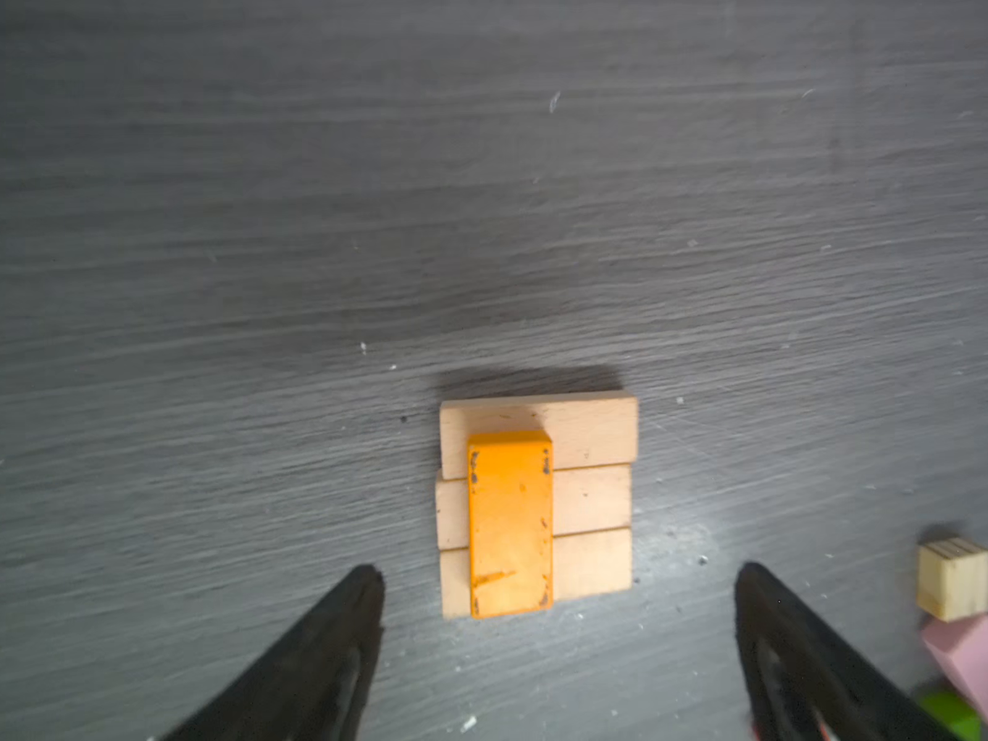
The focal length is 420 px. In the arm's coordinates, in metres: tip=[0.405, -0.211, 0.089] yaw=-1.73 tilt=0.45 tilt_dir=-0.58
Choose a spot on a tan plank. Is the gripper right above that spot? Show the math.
Tan plank: pixel (590, 557)
Spot straight below the gripper: (518, 508)
Offset right in the picture ≈ 0.030 m
Offset up in the picture ≈ -0.027 m
Picture right, in the arm's axes = (cos(yaw), sin(yaw)) = (cos(-1.73), sin(-1.73)) = (-0.159, -0.987)
Picture up, in the arm's axes = (-sin(yaw), cos(yaw)) = (0.987, -0.159)
Move = offset right × picture right + offset up × picture up = 0.030 × (-0.159, -0.987) + (-0.027) × (0.987, -0.159) = (-0.031, -0.025) m
Target = tip + move = (0.405, -0.211) + (-0.031, -0.025) = (0.374, -0.236) m
Distance to move = √((-0.031)² + (-0.025)²) = 0.040 m
Lined up (within 0.02 m)? 0.040 ≥ 0.02, so no
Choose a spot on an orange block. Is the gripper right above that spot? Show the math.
Orange block: pixel (508, 456)
Spot straight below the gripper: (518, 508)
Offset right in the picture ≈ -0.004 m
Offset up in the picture ≈ 0.017 m
Picture right, in the arm's axes = (cos(yaw), sin(yaw)) = (cos(-1.73), sin(-1.73)) = (-0.159, -0.987)
Picture up, in the arm's axes = (-sin(yaw), cos(yaw)) = (0.987, -0.159)
Move = offset right × picture right + offset up × picture up = -0.004 × (-0.159, -0.987) + 0.017 × (0.987, -0.159) = (0.017, 0.001) m
Target = tip + move = (0.405, -0.211) + (0.017, 0.001) = (0.422, -0.210) m
Distance to move = √(0.017² + 0.001²) = 0.017 m
Lined up (within 0.02 m)? 0.017 < 0.02, so yes
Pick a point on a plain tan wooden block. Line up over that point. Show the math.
Plain tan wooden block: pixel (590, 423)
Spot straight below the gripper: (518, 508)
Offset right in the picture ≈ 0.029 m
Offset up in the picture ≈ 0.024 m
Picture right, in the arm's axes = (cos(yaw), sin(yaw)) = (cos(-1.73), sin(-1.73)) = (-0.159, -0.987)
Picture up, in the arm's axes = (-sin(yaw), cos(yaw)) = (0.987, -0.159)
Move = offset right × picture right + offset up × picture up = 0.029 × (-0.159, -0.987) + 0.024 × (0.987, -0.159) = (0.019, -0.032) m
Target = tip + move = (0.405, -0.211) + (0.019, -0.032) = (0.424, -0.243) m
Distance to move = √(0.019² + (-0.032)²) = 0.037 m
Lined up before the move (within 0.02 m)? 0.037 ≥ 0.02, so no
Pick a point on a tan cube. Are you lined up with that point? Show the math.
Tan cube: pixel (956, 567)
Spot straight below the gripper: (518, 508)
Offset right in the picture ≈ 0.215 m
Offset up in the picture ≈ -0.051 m
Picture right, in the arm's axes = (cos(yaw), sin(yaw)) = (cos(-1.73), sin(-1.73)) = (-0.159, -0.987)
Picture up, in the arm's axes = (-sin(yaw), cos(yaw)) = (0.987, -0.159)
Move = offset right × picture right + offset up × picture up = 0.215 × (-0.159, -0.987) + (-0.051) × (0.987, -0.159) = (-0.085, -0.204) m
Target = tip + move = (0.405, -0.211) + (-0.085, -0.204) = (0.320, -0.415) m
Distance to move = √((-0.085)² + (-0.204)²) = 0.221 m
Lined up (within 0.02 m)? 0.221 ≥ 0.02, so no
